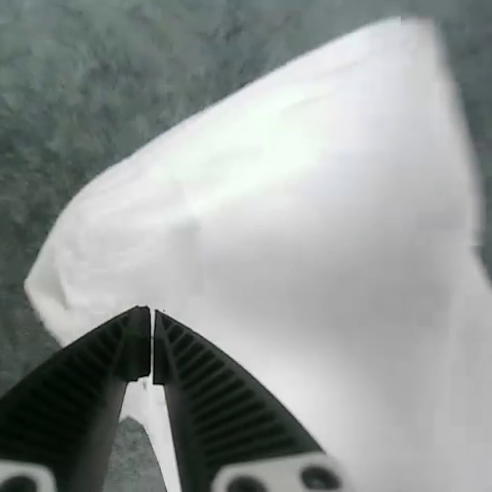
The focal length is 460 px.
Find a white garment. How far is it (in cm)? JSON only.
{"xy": [299, 222], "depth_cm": 15.1}
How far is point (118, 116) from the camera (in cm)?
14.8
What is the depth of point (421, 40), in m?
0.14
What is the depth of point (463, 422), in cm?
17.9
